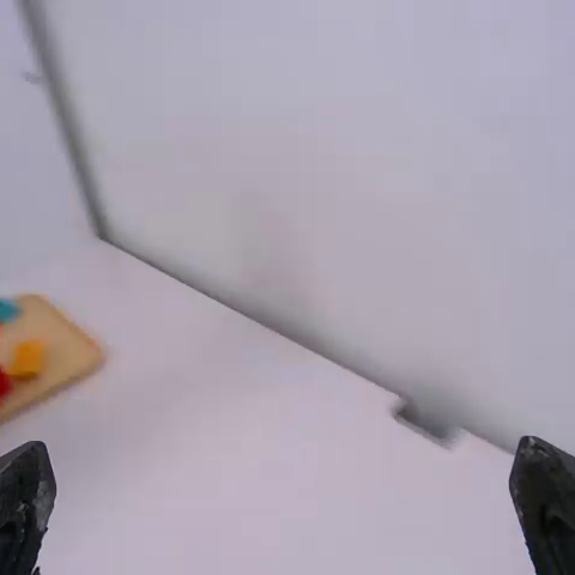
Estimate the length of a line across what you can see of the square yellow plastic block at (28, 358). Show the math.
Physical span ≈ 3.7 cm
Endpoints: (13, 358), (43, 358)
Span in the image = 43 - 13 = 30 px
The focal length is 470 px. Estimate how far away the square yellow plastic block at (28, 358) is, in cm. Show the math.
Distance from the camera = focal length × physical span / span in the image = 470 × 3.7 / 30 = 58.0 cm
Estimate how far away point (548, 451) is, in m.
0.083
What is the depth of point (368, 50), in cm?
37.5
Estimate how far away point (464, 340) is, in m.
0.433
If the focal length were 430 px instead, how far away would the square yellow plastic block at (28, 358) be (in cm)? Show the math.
Distance from the camera = focal length × physical span / span in the image = 430 × 3.7 / 30 = 53.0 cm
